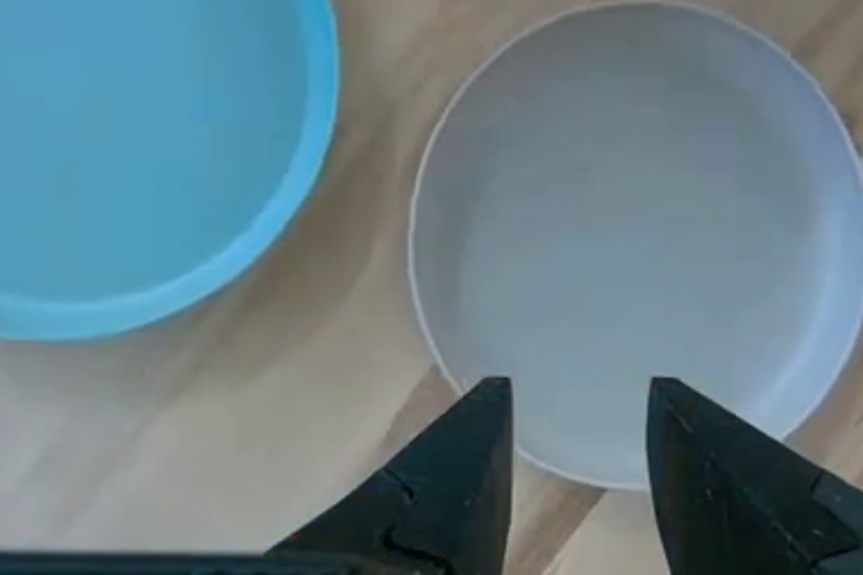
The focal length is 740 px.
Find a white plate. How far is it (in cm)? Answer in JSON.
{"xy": [641, 242], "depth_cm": 30.1}
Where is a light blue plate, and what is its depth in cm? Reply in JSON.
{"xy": [66, 60], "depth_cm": 25.6}
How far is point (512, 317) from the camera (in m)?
0.291
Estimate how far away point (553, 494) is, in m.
0.296
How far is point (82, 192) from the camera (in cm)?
25.7
